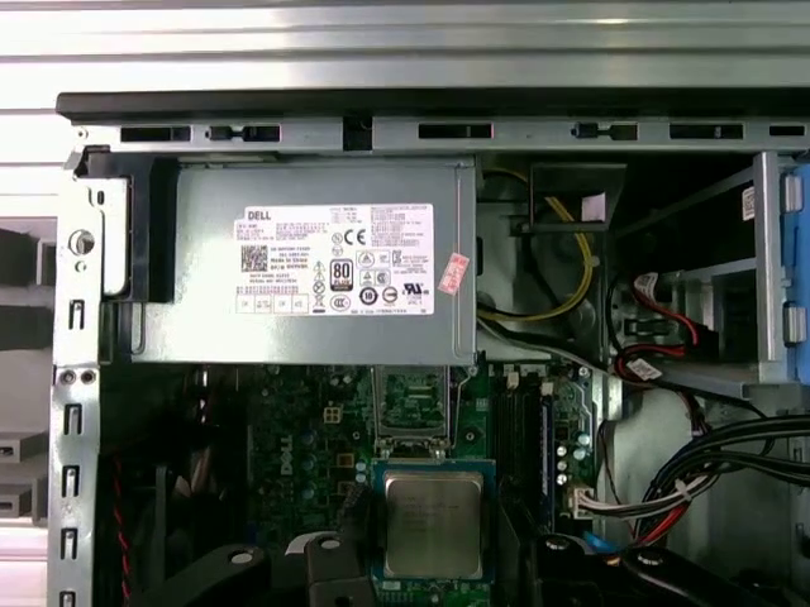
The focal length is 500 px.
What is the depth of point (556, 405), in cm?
32.9
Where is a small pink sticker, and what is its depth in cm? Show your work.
Position in the image: (454, 271)
Endpoints: (446, 292), (462, 254)
Size in pixels = √((462 − 446)² + (292 − 254)²) = 41 px
Actual size ≈ 1.6 cm
Depth = focal length × actual size ÷ size in pixels = 500 × 1.6 ÷ 41 = 19.5 cm
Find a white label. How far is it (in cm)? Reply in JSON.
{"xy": [336, 259], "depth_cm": 19.4}
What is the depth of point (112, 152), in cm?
18.7
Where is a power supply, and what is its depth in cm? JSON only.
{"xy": [204, 329], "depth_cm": 19.5}
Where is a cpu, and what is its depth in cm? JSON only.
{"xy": [433, 524], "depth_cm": 15.0}
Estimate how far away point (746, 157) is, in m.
0.190
